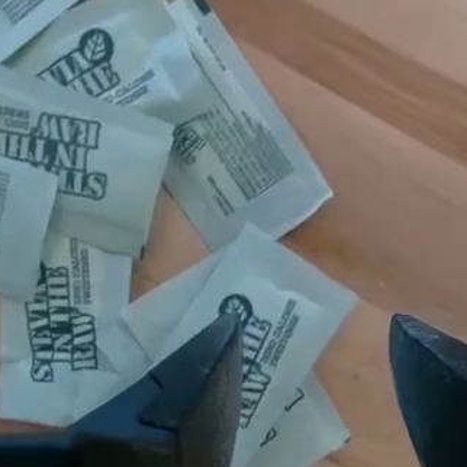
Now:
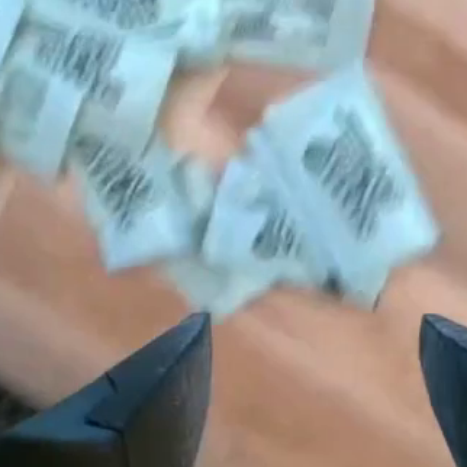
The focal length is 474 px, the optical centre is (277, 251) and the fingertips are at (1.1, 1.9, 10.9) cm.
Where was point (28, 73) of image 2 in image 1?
out of view
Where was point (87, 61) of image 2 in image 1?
[59, 146]
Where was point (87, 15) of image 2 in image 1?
[54, 89]
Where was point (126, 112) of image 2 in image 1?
[115, 203]
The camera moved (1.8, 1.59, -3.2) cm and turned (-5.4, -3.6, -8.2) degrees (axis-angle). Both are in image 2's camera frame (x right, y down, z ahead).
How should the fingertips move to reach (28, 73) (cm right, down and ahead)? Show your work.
In image 1: out of view, so can't triangulate
Estimated depth ≈ 14.7 cm
Right of the camera = (x - centre x) * depth / focal length = (28 - 277) * 14.7 / 474 = -7.7 cm
Down from the camera = (y - centre y) * depth / focal length = (73 - 251) * 14.7 / 474 = -5.5 cm
Offset = (right, down, depth) - fingertips = (-7.7, -5.5, 14.7) - (1.1, 1.9, 10.9) = (-8.8, -7.4, 3.8) cm
Would the fingertips close on that exact spot? no
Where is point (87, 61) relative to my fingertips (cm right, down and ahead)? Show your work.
In image 1: (59, 146)
Lens distortion: small
Without the rotation = (59, 146) rotated by (5.4, 3.6, 8.2) degrees = (109, 73)
Disparity in x = 109 - 87 = 22 px
Pixels from centre = 109 - 277 = -168 px
Depth = (focal length * move right - pixels from centre * move ahead) / disparity = (474 * 1.8 - (-168) * (-3.2)) / 22 = (853.2 - 537.6) / 22 = 315.6 / 22 = 14.3 cm
Right of the camera = (x - centre x) * depth / focal length = (87 - 277) * 14.3 / 474 = -5.7 cm
Down from the camera = (y - centre y) * depth / focal length = (61 - 251) * 14.3 / 474 = -5.7 cm
Offset = (right, down, depth) - fingertips = (-5.7, -5.7, 14.3) - (1.1, 1.9, 10.9) = (-6.8, -7.6, 3.4) cm
Would the fingertips close on that exact spot? no
